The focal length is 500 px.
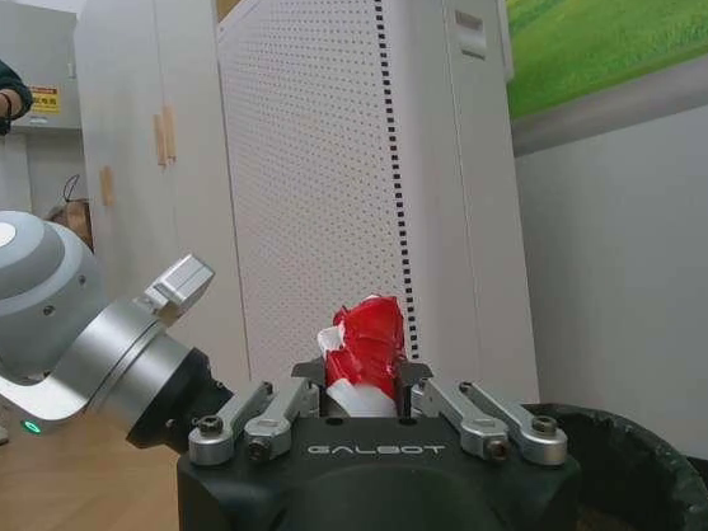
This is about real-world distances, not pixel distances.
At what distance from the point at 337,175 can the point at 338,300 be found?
0.682ft

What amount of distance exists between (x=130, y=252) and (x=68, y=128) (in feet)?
4.189

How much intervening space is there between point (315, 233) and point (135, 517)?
70.6 centimetres

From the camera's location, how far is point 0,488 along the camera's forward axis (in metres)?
1.221

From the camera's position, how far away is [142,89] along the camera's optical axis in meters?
1.607

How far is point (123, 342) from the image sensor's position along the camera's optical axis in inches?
11.26

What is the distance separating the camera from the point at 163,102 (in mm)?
1470

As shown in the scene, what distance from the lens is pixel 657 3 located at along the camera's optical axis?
0.899 metres

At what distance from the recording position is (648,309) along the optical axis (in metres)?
0.959

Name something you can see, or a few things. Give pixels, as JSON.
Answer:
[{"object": "scrap", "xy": [364, 348]}]

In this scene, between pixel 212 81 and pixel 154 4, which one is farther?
pixel 154 4

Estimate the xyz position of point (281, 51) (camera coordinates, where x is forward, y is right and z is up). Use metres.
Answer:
(0.908, -0.134, 0.397)

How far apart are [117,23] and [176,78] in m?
0.646

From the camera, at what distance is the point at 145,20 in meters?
1.538

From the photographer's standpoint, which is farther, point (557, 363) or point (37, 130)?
point (37, 130)

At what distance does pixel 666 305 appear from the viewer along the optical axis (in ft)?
3.069

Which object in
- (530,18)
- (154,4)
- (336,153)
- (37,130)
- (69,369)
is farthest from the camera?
(37,130)

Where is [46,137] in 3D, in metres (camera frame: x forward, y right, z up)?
(2.680, -1.717, 0.714)
